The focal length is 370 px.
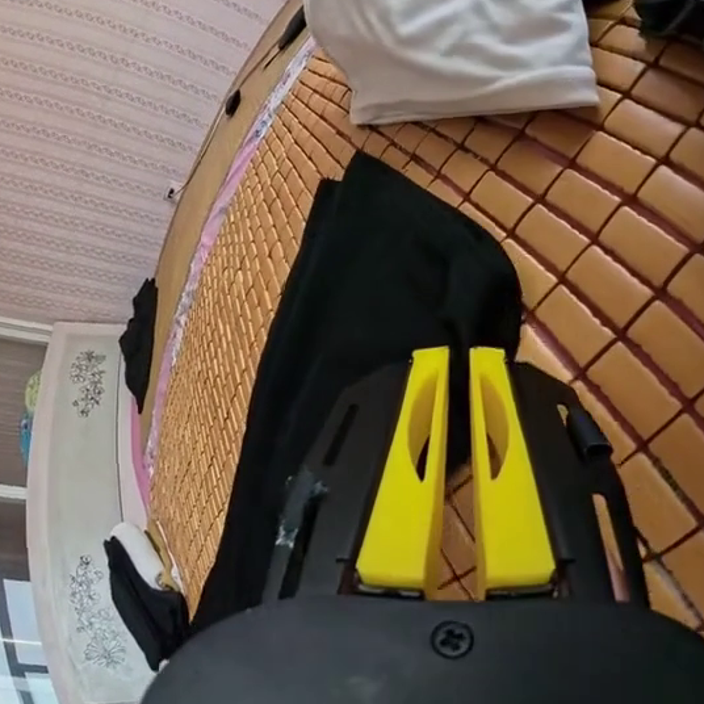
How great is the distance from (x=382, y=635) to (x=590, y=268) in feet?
0.48

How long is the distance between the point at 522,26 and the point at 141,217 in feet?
6.25

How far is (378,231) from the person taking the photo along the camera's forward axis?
243mm

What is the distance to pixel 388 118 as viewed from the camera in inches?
10.17

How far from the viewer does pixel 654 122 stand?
0.330 feet

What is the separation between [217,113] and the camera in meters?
1.34

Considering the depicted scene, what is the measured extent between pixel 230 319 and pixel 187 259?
58.7 cm

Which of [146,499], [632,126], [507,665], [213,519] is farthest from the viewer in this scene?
[146,499]

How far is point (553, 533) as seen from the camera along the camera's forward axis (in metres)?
0.06

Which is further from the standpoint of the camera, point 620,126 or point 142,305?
point 142,305

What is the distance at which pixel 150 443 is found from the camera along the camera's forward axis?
121.0 centimetres

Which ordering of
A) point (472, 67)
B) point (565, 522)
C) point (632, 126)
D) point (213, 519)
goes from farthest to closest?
point (213, 519) > point (472, 67) > point (632, 126) > point (565, 522)

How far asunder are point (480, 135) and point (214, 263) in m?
0.59

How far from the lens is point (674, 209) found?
96 millimetres

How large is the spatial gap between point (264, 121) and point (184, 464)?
2.212ft

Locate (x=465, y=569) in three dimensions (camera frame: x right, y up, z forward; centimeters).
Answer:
(5.0, -10.8, 15.7)

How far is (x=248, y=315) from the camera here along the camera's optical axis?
455 mm

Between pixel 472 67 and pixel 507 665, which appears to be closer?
pixel 507 665

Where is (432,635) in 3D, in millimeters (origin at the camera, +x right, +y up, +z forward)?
(9, -41, 44)

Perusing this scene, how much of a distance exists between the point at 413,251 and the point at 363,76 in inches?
6.03

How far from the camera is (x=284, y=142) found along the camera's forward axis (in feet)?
1.60

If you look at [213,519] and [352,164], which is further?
[213,519]

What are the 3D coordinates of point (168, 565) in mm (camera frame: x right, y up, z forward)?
(-496, -520, 811)
